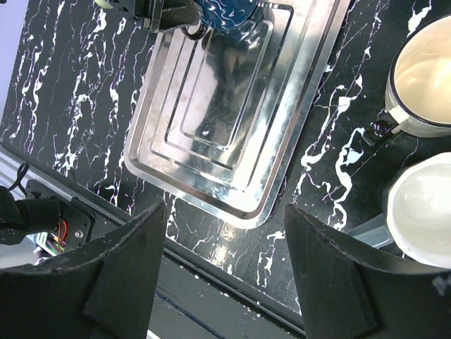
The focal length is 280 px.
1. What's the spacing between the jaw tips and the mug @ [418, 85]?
262 mm
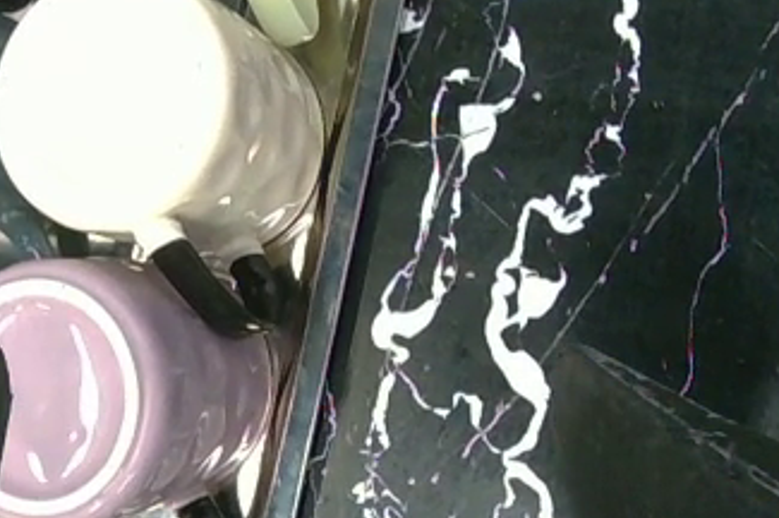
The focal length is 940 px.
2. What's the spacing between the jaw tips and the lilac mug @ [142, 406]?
129 mm
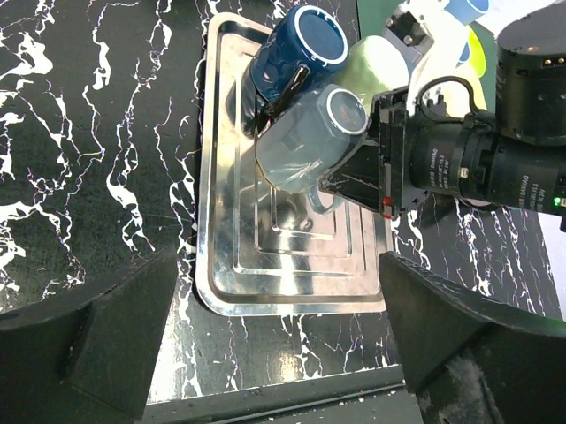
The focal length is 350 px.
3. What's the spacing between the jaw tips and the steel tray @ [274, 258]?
221 mm
